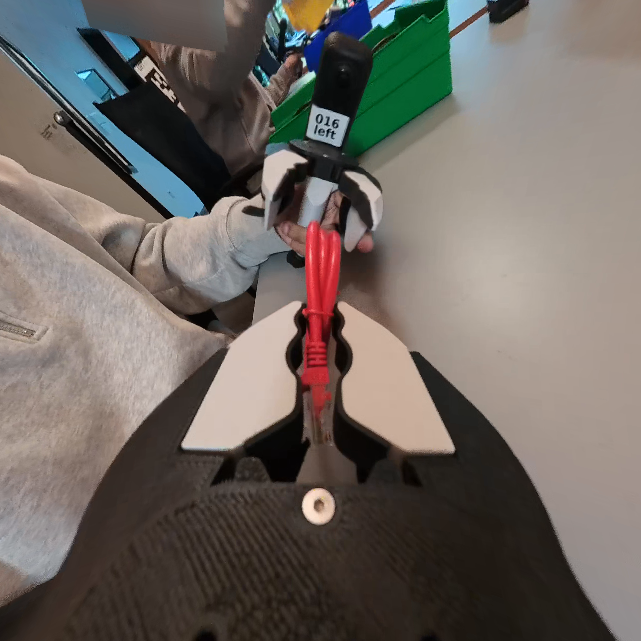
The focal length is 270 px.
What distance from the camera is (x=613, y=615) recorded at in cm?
9.7

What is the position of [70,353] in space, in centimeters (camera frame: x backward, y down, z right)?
(-24.6, 3.0, -22.8)

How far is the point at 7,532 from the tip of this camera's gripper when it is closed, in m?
0.264

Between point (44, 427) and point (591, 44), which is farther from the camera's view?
point (591, 44)

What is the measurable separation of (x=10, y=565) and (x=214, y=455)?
0.262 m

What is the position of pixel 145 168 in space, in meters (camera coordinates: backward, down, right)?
(-3.520, -1.995, -2.292)

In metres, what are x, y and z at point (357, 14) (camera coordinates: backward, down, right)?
(-0.710, -0.808, 0.098)

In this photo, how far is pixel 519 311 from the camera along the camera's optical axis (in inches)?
6.89

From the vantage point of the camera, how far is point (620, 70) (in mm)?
251

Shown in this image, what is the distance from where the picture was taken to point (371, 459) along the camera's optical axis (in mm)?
71

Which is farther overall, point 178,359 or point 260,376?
point 178,359

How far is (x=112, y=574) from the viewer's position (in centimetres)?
4.2

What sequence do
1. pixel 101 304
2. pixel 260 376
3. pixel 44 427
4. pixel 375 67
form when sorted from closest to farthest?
pixel 260 376, pixel 44 427, pixel 101 304, pixel 375 67

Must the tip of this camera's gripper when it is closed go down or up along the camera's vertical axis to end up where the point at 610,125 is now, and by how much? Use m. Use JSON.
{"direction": "up", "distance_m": 0.154}

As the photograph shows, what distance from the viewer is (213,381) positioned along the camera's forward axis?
0.269 feet

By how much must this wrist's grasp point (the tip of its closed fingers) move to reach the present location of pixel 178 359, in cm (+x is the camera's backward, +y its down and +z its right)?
(-15.0, 5.0, -15.6)

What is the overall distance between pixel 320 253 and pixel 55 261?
30.4cm

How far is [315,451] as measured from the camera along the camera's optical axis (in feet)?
0.632

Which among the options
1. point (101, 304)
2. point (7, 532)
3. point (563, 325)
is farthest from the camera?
point (101, 304)

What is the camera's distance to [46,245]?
0.898ft

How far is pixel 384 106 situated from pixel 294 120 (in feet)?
0.452

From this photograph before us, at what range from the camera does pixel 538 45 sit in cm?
35.3

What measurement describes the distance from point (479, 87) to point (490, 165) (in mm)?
201

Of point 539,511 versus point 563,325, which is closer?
point 539,511

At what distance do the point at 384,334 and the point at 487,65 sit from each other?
53.1 centimetres

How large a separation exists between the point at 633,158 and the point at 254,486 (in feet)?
1.035

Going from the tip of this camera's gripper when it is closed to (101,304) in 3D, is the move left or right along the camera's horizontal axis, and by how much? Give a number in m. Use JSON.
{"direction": "left", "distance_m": 0.226}
